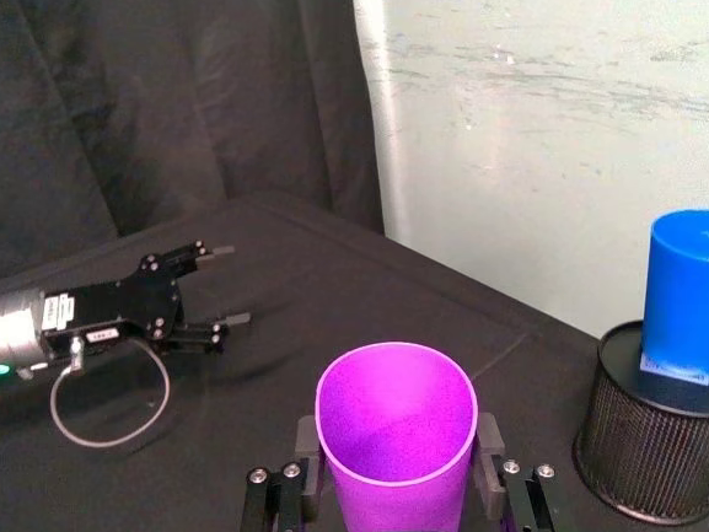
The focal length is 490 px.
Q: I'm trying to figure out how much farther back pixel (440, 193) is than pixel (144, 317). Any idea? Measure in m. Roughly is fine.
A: 0.60m
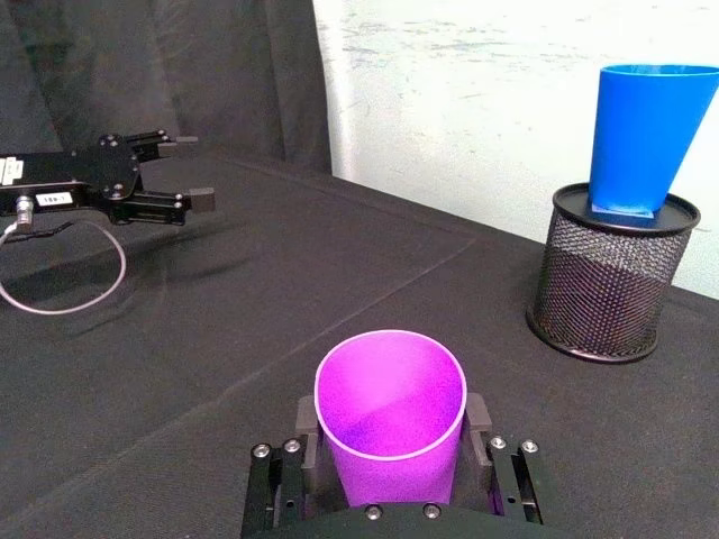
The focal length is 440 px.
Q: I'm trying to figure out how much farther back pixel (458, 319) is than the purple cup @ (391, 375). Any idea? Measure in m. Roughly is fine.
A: 0.17m
